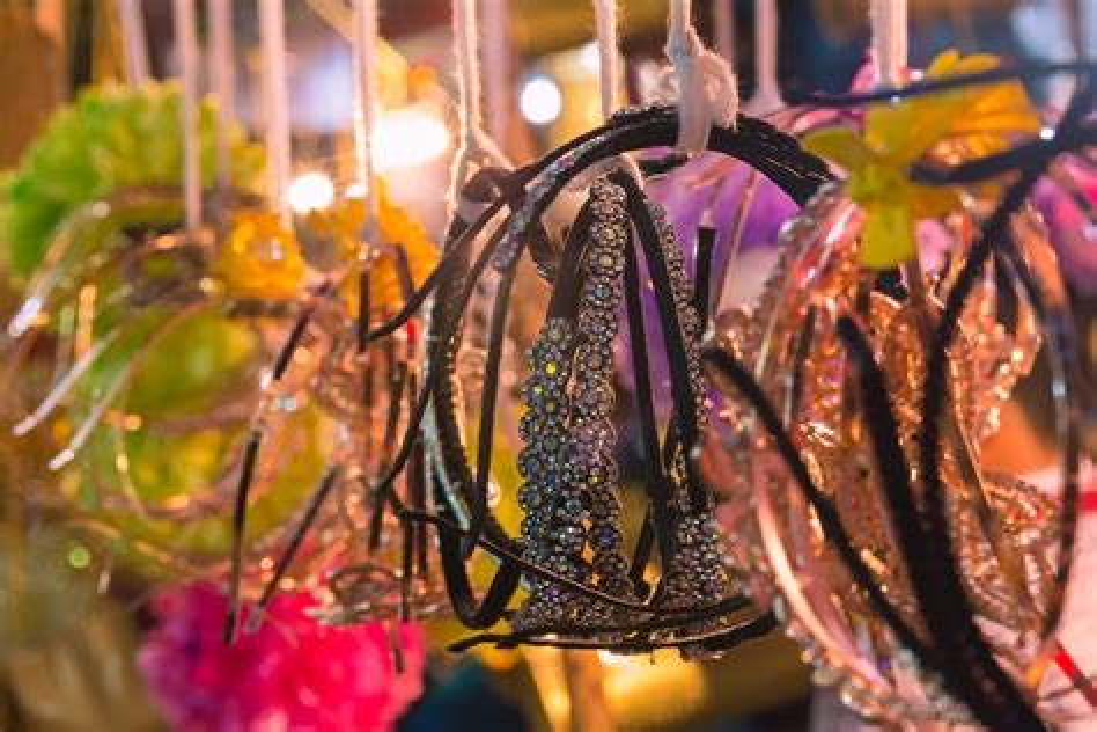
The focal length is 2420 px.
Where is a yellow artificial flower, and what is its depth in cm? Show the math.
Pixel: (917, 142)
Edges: (859, 251), (1017, 82)
Span in pixels = sqrt((1017 - 859)^2 + (251 - 82)^2) = 231 px
Real span: about 5.6 cm
Distance = focal length * real span / span in pixels = 2420 * 5.6 / 231 = 58.7 cm
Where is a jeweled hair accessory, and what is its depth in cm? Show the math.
Pixel: (582, 408)
Edges: (572, 645), (614, 116)
Span in pixels = sqrt((614 - 572)^2 + (645 - 116)^2) = 531 px
Real span: about 14.2 cm
Distance = focal length * real span / span in pixels = 2420 * 14.2 / 531 = 64.7 cm
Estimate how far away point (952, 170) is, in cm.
57.5
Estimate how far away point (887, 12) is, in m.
0.651
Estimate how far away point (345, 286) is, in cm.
85.4
